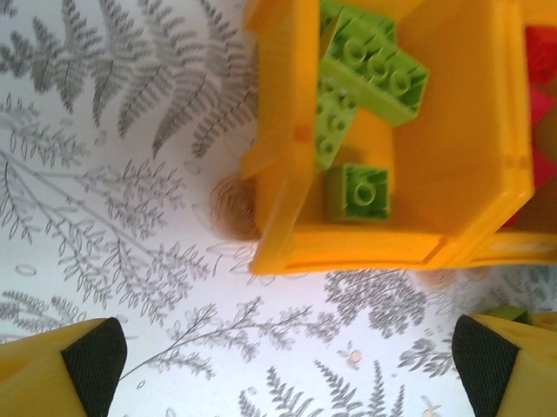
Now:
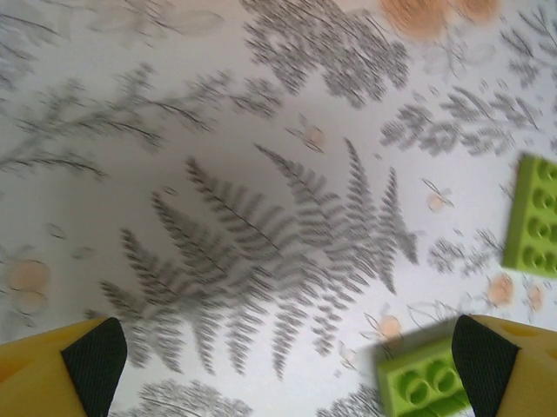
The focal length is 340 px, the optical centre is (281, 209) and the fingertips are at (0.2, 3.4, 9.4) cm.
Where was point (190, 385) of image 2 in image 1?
out of view
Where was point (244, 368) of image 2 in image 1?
out of view
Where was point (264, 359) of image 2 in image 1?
out of view
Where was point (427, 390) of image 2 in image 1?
out of view
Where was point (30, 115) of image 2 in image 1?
[178, 328]
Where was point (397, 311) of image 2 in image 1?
out of view
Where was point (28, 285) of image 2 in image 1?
out of view
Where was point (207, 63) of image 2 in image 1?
[298, 299]
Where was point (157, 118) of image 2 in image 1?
[256, 336]
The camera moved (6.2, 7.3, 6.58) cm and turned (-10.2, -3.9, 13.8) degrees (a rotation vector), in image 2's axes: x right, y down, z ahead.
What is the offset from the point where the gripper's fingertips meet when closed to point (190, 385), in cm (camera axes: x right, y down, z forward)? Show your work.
In image 1: out of view, so can't triangulate
Depth by eye: about 13.7 cm
Right of the camera = (x - centre x) * depth / focal length = (190 - 281) * 13.7 / 340 = -3.7 cm
Down from the camera = (y - centre y) * depth / focal length = (385 - 209) * 13.7 / 340 = 7.1 cm
From the fingertips = (right, down, depth) - fingertips = (-3.7, 7.1, 13.7) - (0.2, 3.4, 9.4) = (-3.9, 3.7, 4.3) cm
Between the fingers? no
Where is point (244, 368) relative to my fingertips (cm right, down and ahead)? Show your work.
In image 1: out of view, so can't triangulate
Depth by eye: about 14.4 cm
Right of the camera = (x - centre x) * depth / focal length = (244 - 281) * 14.4 / 340 = -1.6 cm
Down from the camera = (y - centre y) * depth / focal length = (368 - 209) * 14.4 / 340 = 6.7 cm
From the fingertips = (right, down, depth) - fingertips = (-1.6, 6.7, 14.4) - (0.2, 3.4, 9.4) = (-1.8, 3.3, 5.0) cm
Between the fingers? no
